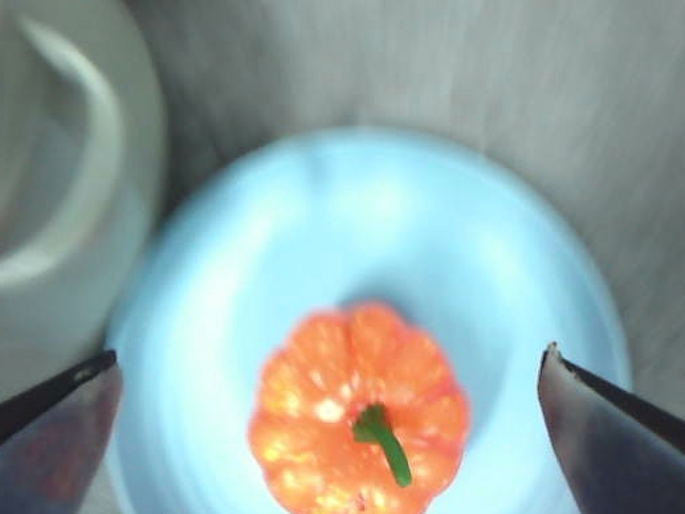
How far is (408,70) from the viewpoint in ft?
0.921

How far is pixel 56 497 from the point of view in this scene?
103 millimetres

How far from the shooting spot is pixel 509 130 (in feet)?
0.886

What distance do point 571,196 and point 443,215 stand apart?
0.057 m

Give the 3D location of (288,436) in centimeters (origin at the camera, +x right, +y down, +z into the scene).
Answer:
(-1.8, 5.9, 19.8)

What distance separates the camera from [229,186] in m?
0.252

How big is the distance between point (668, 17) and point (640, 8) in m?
0.013

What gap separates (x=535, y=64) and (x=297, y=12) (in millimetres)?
116

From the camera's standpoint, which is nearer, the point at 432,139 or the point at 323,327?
the point at 323,327

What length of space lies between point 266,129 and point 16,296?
0.138 meters

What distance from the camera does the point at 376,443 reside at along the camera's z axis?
0.191 metres

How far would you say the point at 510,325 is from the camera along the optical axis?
0.251 meters

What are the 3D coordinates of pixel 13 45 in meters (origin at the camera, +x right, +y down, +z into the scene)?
(-0.086, -0.055, 0.155)

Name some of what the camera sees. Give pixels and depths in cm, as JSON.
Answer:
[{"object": "pumpkin", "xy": [357, 420], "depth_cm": 19.5}, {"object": "plate", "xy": [362, 227], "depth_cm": 26.5}]

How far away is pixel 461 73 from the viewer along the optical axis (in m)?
0.278

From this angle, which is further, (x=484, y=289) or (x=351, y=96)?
(x=351, y=96)

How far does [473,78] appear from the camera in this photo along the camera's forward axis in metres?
0.277
